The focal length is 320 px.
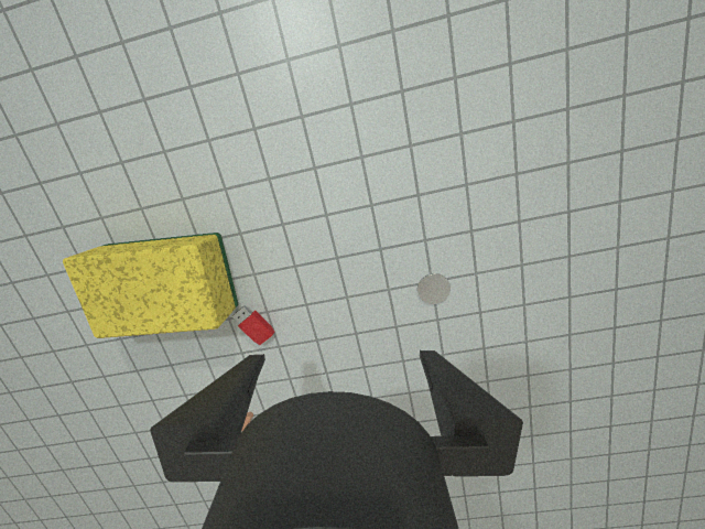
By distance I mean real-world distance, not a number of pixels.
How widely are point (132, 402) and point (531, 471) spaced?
39.1cm

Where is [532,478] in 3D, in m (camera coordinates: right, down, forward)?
(0.177, 0.211, 0.315)

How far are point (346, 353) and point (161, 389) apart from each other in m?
0.180

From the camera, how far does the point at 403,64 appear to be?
205 millimetres

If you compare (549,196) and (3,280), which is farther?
(3,280)

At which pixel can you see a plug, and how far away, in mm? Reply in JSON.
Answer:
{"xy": [253, 325], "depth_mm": 263}

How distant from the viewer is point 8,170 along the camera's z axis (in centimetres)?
23.9

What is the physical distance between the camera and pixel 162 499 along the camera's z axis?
13.78 inches

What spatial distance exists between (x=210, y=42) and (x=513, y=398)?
361 millimetres

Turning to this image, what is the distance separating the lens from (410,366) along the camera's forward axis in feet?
0.916

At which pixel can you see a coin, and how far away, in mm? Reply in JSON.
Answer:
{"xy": [433, 289], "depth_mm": 252}

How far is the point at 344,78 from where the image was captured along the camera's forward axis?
20.9cm

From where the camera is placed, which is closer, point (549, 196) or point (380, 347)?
point (549, 196)

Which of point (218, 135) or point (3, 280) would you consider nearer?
point (218, 135)

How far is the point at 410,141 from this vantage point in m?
0.220

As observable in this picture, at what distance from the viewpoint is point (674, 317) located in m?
0.253

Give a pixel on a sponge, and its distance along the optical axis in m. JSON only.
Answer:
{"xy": [154, 285], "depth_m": 0.221}

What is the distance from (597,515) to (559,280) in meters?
0.272

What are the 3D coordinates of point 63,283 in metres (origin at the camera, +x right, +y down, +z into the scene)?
(-0.243, 0.016, 0.269)

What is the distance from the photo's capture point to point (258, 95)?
0.215 meters
